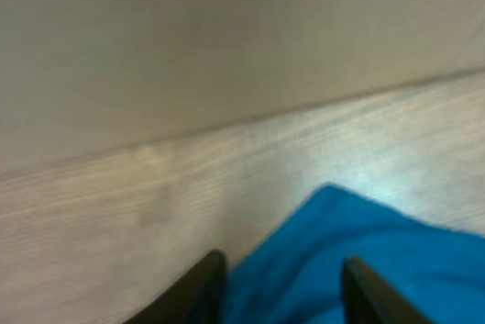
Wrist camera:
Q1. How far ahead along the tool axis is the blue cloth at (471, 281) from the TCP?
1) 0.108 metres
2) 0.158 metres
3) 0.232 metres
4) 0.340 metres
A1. 1)

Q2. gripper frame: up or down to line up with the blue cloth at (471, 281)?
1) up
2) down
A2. 2)

